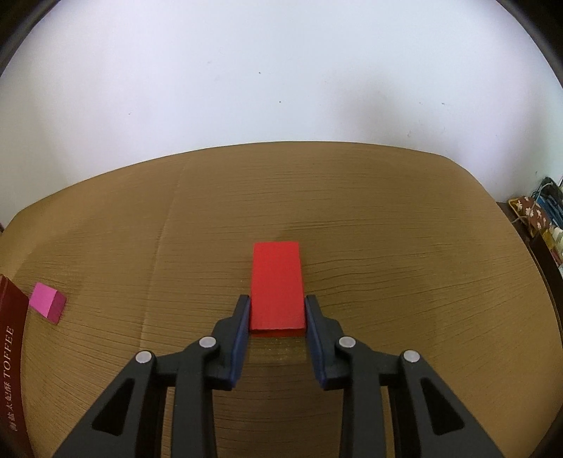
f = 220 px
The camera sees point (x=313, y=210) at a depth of 226 mm.
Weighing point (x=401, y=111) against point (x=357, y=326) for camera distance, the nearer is point (x=357, y=326).
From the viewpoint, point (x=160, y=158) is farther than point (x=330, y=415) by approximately 226 mm.
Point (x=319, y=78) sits 275 mm from the camera.
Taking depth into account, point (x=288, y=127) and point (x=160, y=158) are 233 mm apart.
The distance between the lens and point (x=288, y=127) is 341 mm.
